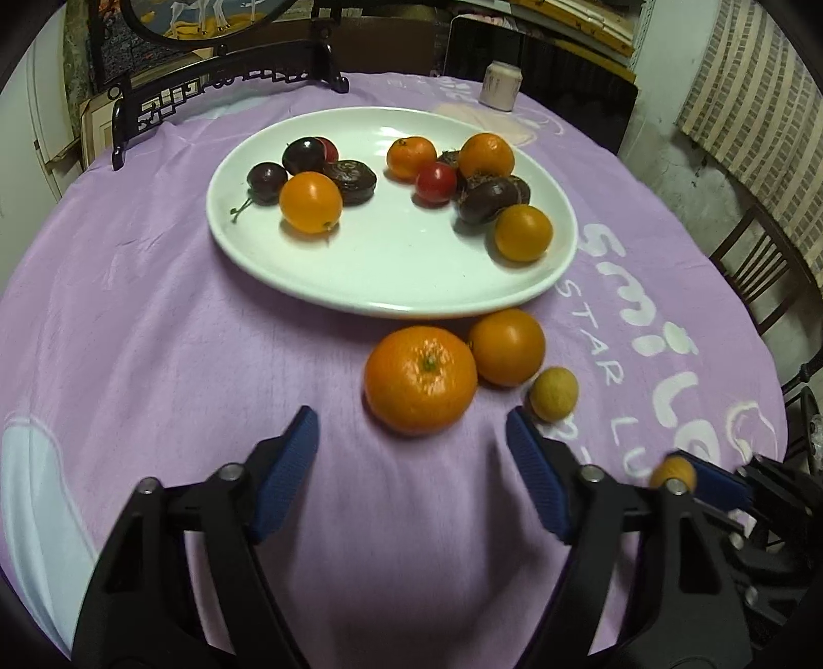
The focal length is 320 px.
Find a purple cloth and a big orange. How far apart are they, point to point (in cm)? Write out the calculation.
Purple cloth: pixel (155, 361), depth: about 11.9 cm
Big orange: pixel (421, 372), depth: about 11.2 cm
Gap in the image plane: about 13.2 cm
Depth gap = 11.9 - 11.2 = 0.7 cm
Total distance = sqrt(gap in the image plane^2 + depth gap^2) = sqrt(13.2^2 + 0.7^2) = 13.2 cm
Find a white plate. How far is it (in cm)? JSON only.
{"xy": [395, 259], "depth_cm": 17.9}
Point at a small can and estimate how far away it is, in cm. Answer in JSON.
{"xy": [501, 84], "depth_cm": 40.3}
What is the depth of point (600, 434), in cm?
13.9
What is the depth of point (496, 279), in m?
0.18
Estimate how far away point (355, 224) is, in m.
0.19
